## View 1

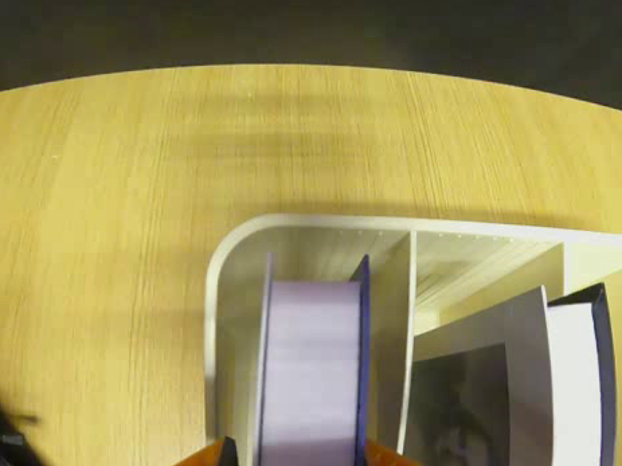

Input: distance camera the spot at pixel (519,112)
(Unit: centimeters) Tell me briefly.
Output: Maybe 47.2 centimetres.
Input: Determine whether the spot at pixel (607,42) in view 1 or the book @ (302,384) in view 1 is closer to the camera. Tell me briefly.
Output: It looks like the book @ (302,384) in view 1 is nearer.
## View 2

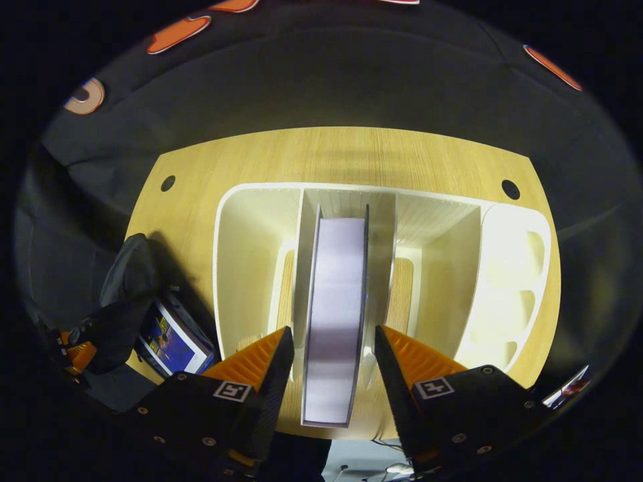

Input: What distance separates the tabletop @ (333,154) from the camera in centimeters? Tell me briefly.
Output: Somewhere near 41.7 centimetres.
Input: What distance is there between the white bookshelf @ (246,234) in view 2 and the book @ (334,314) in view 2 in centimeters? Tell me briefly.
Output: 18.3 centimetres or so.
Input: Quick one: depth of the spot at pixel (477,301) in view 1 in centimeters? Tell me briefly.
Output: Roughly 29.0 centimetres.
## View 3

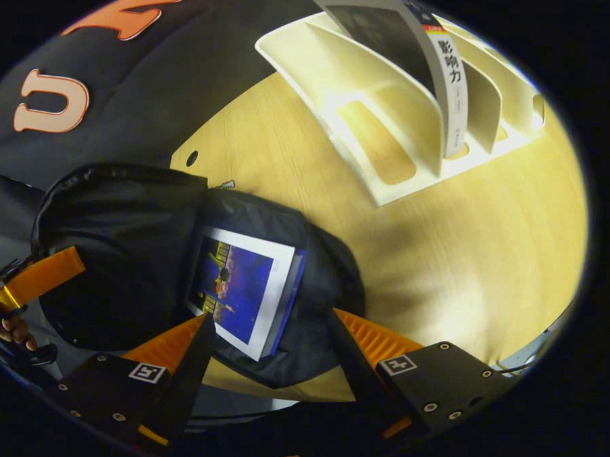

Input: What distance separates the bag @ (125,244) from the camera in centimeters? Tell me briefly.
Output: The camera is 16.3 centimetres from the bag @ (125,244).
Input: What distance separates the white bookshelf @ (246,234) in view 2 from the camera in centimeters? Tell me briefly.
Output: Roughly 25.4 centimetres.
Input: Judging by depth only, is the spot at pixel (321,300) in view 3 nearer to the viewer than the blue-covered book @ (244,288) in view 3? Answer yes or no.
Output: Yes
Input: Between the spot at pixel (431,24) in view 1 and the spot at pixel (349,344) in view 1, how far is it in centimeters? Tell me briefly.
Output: Roughly 35.7 centimetres in a straight line.
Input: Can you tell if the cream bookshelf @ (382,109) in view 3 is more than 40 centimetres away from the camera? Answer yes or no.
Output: No
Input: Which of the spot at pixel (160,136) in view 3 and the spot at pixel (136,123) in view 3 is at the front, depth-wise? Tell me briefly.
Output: The spot at pixel (136,123) in view 3, by the look of it.
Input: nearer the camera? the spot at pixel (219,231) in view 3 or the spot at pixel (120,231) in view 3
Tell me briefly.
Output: The spot at pixel (120,231) in view 3 is closer to the camera.
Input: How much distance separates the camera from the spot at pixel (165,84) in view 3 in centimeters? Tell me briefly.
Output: 34.2 centimetres, roughly.
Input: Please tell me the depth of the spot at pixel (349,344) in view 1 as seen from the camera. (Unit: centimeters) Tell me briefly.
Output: 13.5 centimetres or so.
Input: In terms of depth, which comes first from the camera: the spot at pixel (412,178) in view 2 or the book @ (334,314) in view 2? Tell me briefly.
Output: Pretty sure it's the book @ (334,314) in view 2.
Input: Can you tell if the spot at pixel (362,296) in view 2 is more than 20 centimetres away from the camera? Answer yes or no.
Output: No
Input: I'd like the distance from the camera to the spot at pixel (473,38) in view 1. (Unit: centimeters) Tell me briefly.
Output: 36.7 centimetres from the camera.
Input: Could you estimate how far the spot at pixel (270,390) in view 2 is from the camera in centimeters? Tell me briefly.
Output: The depth is 7.6 centimetres.
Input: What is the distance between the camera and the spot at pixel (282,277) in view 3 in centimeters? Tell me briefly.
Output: I'd estimate 23.7 centimetres.
